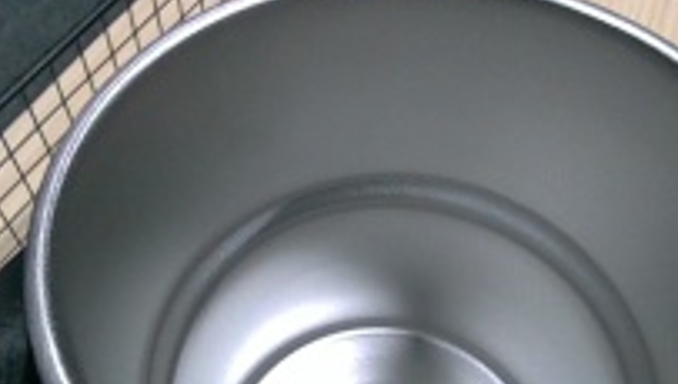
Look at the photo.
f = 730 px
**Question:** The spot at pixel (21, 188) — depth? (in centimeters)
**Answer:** 38.7 cm

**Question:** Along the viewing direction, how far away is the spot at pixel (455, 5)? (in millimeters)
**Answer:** 84 mm

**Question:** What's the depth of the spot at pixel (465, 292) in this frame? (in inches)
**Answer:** 4.1 in

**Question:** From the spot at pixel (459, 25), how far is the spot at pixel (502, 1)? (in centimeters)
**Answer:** 0.6 cm

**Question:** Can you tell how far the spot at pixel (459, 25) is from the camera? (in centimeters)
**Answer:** 8.6 cm

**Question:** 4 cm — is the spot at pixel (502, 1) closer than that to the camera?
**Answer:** No

